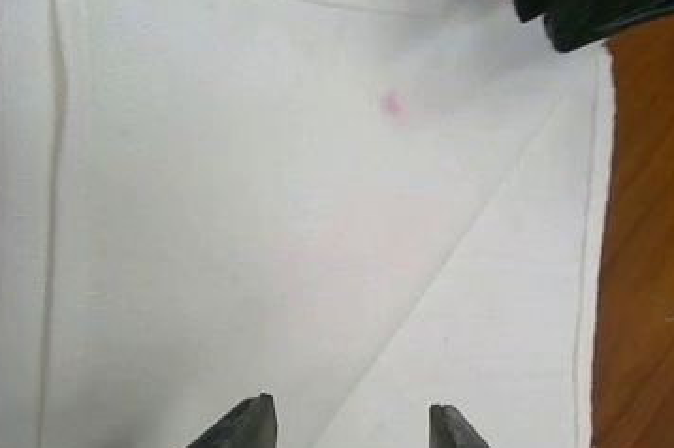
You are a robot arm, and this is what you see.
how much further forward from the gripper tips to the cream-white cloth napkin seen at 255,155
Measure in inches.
3.6 in.
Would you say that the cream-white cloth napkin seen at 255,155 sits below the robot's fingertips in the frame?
No.
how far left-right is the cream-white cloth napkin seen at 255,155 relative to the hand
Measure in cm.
Left: 3.0 cm.
